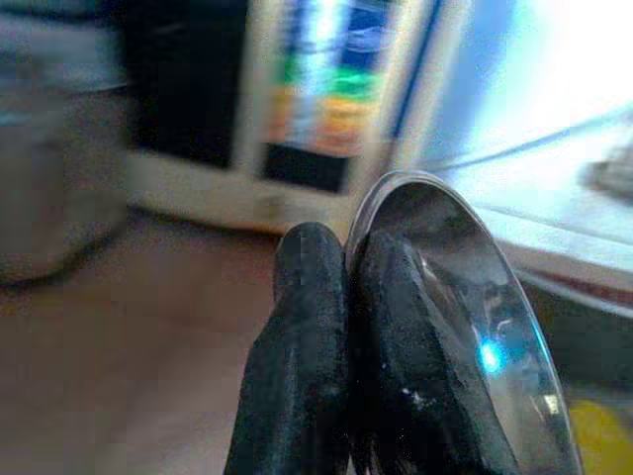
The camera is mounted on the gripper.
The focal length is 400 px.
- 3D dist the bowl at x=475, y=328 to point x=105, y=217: 25 cm
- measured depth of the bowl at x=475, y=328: 20 cm
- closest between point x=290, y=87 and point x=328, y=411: point x=328, y=411
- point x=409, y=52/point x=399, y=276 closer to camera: point x=399, y=276
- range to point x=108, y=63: 24 cm
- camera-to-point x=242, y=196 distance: 31 cm
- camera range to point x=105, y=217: 28 cm
